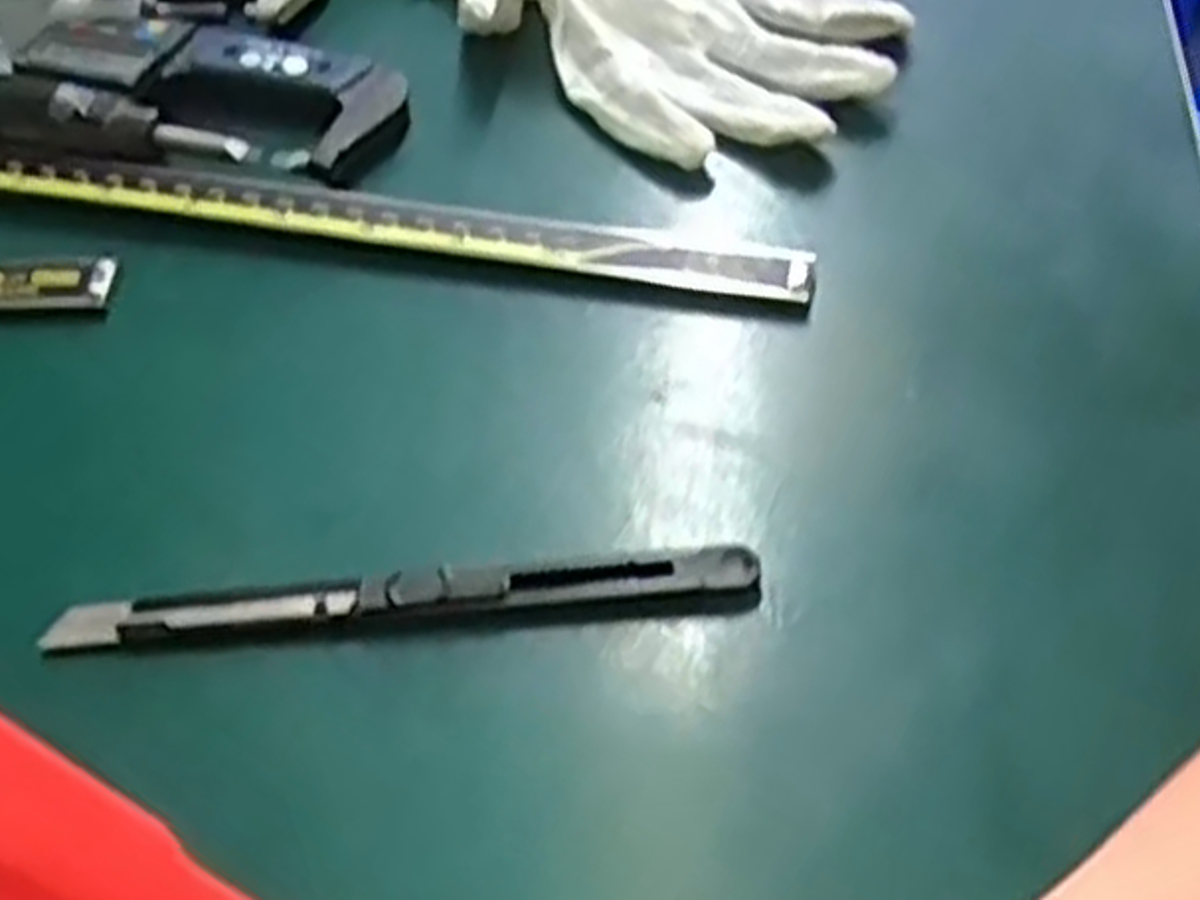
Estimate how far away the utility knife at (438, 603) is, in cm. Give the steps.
Edges: (45, 630), (759, 563)
Physical size parallel to the image plane ≈ 15.7 cm
Size in the image = √((759 - 45)² + (630 - 563)²) = 717 px
Focal length ≈ 1440 px
Depth = focal length · physical size / size in the image = 1440 · 15.7 / 717 = 31.5 cm
